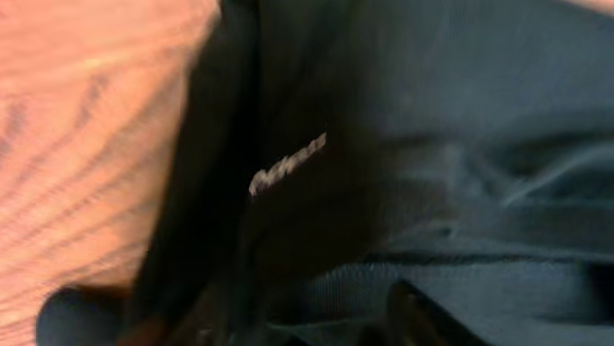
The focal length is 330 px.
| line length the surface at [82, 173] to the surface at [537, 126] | 15.9 centimetres |
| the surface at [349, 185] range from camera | 11.0 centimetres |
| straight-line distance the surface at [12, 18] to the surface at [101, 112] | 3.8 centimetres |
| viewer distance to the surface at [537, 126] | 10.9 centimetres |
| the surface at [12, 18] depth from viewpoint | 10.3 centimetres |
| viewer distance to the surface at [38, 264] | 12.5 centimetres |
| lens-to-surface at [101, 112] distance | 11.0 centimetres |
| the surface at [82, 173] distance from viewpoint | 11.5 centimetres |
